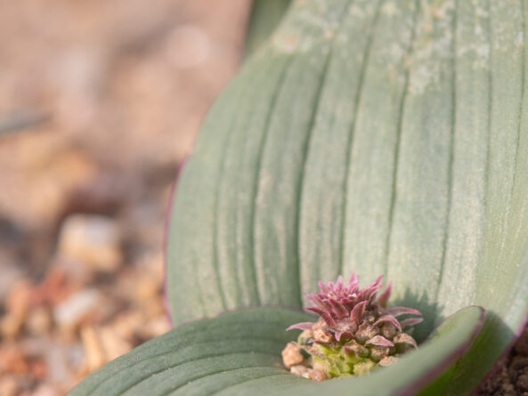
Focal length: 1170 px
[request] What's the distance from my viewpoint to the inflorescence, in cm? Digits only.
[reply] 16.0
[request] Estimate the actual length of the inflorescence. Measure in cm. Digits only.
[reply] 1.9
